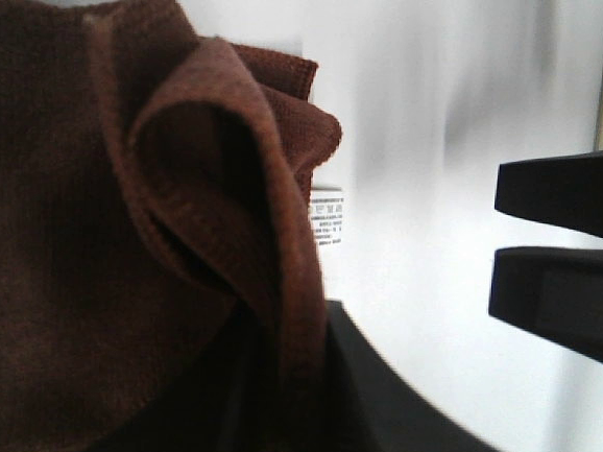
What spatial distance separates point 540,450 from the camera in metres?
0.421

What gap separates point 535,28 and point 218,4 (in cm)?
20.2

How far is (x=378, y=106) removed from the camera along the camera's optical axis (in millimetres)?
227

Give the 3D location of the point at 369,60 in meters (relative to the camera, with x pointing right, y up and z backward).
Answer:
(0.029, 0.071, -0.217)

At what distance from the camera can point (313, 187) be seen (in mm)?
211

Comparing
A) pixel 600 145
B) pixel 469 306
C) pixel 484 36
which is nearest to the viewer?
pixel 484 36

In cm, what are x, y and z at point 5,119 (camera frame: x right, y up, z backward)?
(-7.4, 2.7, -12.8)

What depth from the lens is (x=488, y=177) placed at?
0.963 feet

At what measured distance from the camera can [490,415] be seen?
357mm

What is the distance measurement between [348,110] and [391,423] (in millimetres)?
162

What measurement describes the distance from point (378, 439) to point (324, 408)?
3.2 cm

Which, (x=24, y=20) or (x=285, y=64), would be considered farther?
(x=285, y=64)

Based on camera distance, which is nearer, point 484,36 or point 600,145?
point 484,36

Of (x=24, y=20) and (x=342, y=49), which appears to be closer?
(x=24, y=20)

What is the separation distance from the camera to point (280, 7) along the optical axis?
0.185m

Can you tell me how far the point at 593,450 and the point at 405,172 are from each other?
40.2cm

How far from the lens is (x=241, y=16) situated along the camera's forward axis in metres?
0.176

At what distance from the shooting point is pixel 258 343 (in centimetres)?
10.0

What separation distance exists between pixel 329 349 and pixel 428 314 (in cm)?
20.0

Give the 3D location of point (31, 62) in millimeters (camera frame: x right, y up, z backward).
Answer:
(-69, 42, -130)

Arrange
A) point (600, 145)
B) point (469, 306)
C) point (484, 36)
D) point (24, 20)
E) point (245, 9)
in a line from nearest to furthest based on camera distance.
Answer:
point (24, 20) < point (245, 9) < point (484, 36) < point (469, 306) < point (600, 145)

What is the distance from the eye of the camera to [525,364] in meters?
0.371

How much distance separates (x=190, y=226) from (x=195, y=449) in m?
0.044
